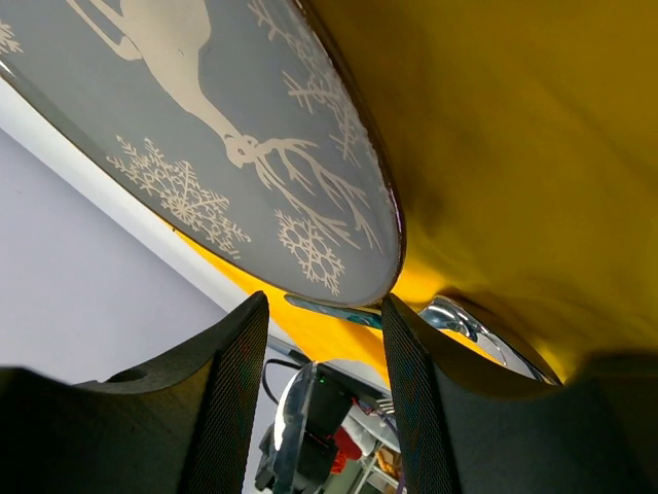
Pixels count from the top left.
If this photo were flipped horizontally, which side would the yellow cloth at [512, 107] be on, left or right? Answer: left
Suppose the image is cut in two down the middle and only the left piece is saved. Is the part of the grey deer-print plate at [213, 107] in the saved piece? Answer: yes
